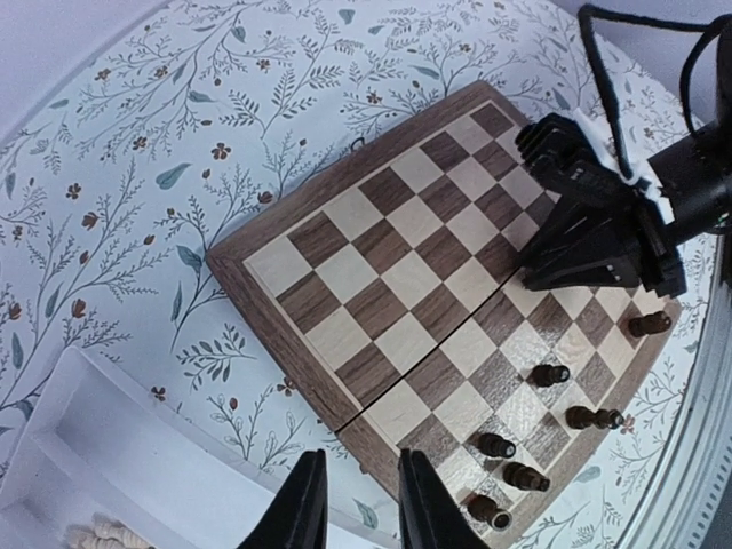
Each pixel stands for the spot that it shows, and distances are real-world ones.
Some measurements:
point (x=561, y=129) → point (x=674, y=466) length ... 0.336m.
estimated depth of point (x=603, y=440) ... 0.255m.
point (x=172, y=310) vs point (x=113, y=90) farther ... Point (x=113, y=90).
